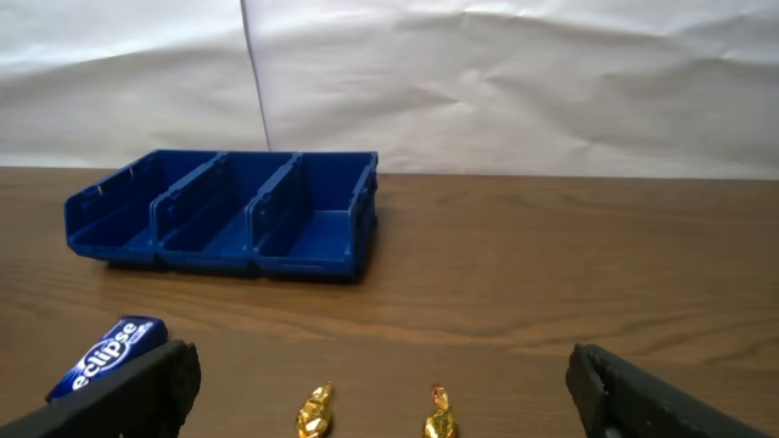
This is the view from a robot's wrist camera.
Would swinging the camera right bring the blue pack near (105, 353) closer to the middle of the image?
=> no
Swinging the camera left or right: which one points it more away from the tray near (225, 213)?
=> right
